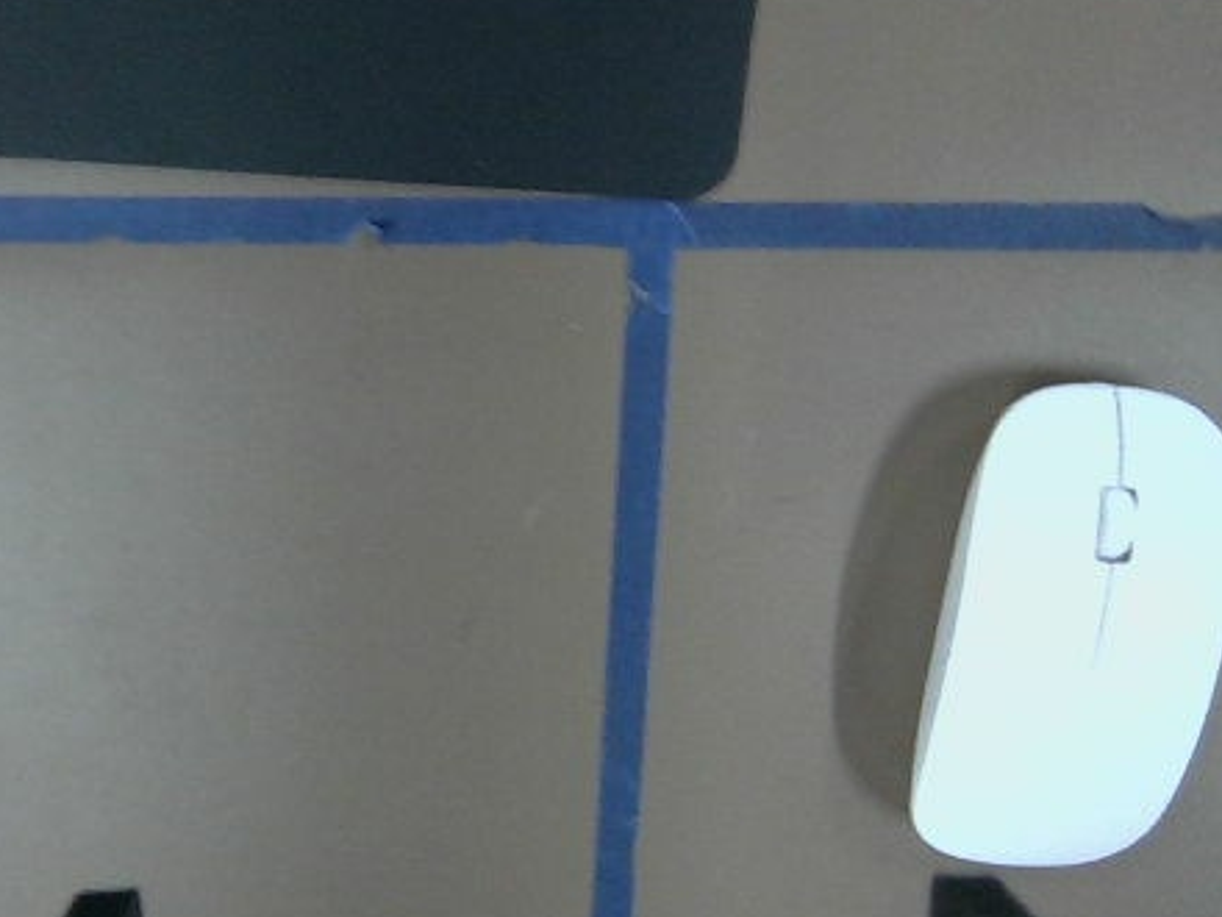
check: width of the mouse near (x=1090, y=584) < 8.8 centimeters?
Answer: yes
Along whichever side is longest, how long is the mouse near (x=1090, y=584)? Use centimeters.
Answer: 11.0 centimeters
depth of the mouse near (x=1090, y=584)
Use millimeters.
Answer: 272 millimeters
